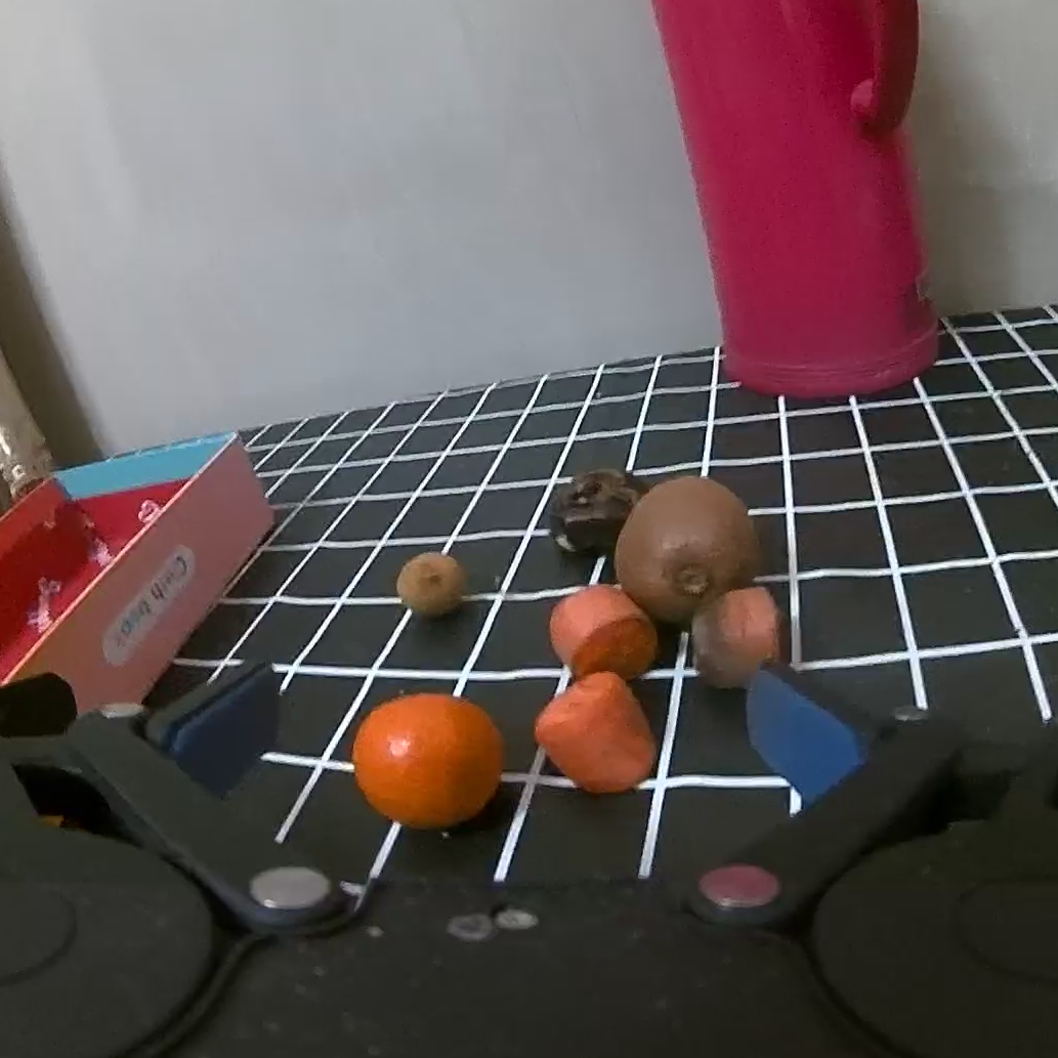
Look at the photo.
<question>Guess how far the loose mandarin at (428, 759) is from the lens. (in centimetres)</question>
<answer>19.5cm.</answer>
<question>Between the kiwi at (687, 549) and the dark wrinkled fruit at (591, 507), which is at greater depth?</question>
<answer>The dark wrinkled fruit.</answer>
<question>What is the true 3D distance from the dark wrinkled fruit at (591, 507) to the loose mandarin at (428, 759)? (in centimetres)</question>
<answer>14.0cm.</answer>
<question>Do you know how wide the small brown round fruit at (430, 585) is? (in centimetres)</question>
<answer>2.8cm.</answer>
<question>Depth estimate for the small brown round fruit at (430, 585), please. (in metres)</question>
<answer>0.301m.</answer>
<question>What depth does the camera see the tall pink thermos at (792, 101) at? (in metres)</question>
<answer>0.320m.</answer>
